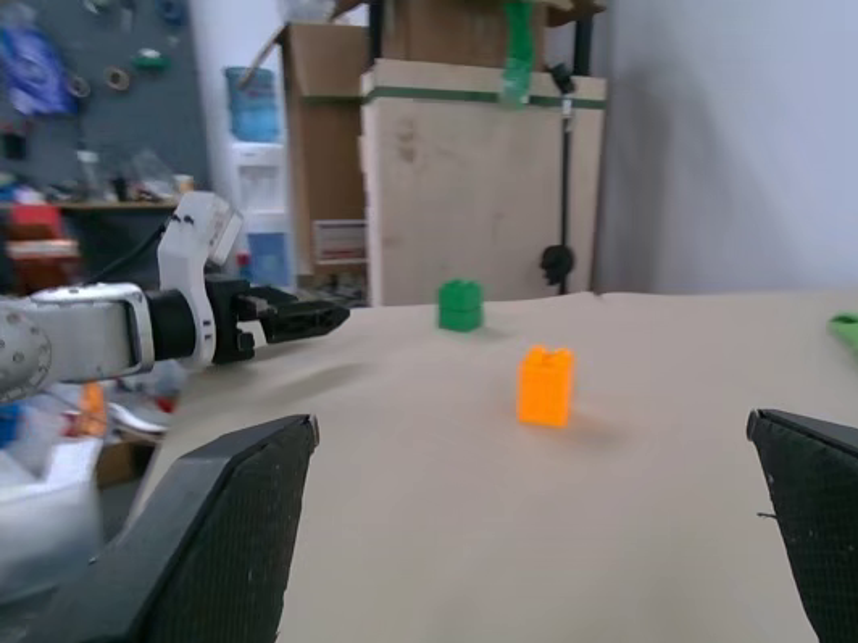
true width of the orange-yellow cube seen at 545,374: 3cm
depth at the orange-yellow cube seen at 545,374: 40cm
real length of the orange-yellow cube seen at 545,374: 5cm
